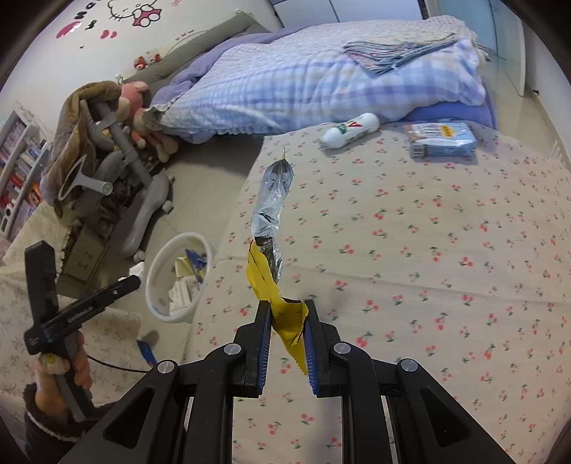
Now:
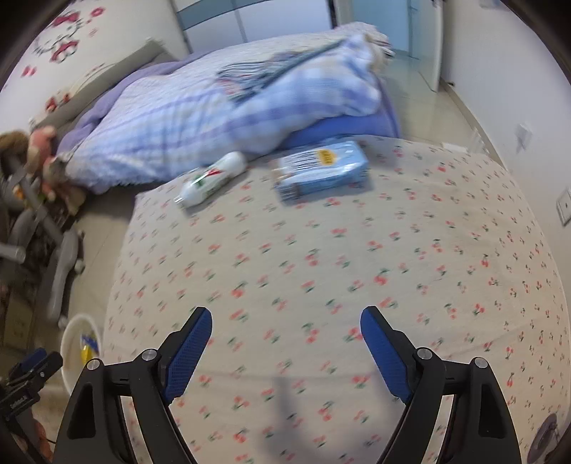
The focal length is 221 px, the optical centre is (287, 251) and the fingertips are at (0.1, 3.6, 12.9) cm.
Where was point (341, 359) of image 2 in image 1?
[455, 278]
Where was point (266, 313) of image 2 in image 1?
[402, 234]
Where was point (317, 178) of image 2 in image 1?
[441, 144]
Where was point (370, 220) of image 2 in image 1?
[477, 185]
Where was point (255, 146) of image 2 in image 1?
[387, 112]
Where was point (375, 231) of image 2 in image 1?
[480, 193]
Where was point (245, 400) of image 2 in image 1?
[376, 303]
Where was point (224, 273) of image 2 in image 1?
[366, 201]
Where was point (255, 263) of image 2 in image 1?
[393, 197]
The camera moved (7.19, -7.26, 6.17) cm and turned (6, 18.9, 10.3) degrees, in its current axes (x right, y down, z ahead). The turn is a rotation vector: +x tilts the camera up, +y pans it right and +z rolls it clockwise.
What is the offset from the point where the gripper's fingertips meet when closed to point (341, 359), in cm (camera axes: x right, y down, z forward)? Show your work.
Match in image 1: (455, 278)
Lens distortion: too large to triangulate
Depth by eye ≈ 17.9 cm
Right of the camera ≈ 4.9 cm
Down from the camera ≈ 9.8 cm
From the fingertips = (right, down, depth) − fingertips = (4.9, 9.8, 17.9) − (0.1, 3.6, 12.9) = (4.8, 6.2, 5.0) cm
Would the fingertips close on that exact spot? no
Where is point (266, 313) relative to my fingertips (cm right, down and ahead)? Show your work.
Match in image 1: (402, 234)
Lens distortion: too large to triangulate
Depth by eye ≈ 21.3 cm
Right of the camera = (x − centre x) × depth ÷ focal length = (266 − 287) × 21.3 ÷ 221 = -2.0 cm
Down from the camera = (y − centre y) × depth ÷ focal length = (313 − 251) × 21.3 ÷ 221 = 6.0 cm
From the fingertips = (right, down, depth) − fingertips = (-2.0, 6.0, 21.3) − (0.1, 3.6, 12.9) = (-2.1, 2.4, 8.4) cm
Would the fingertips close on that exact spot? no
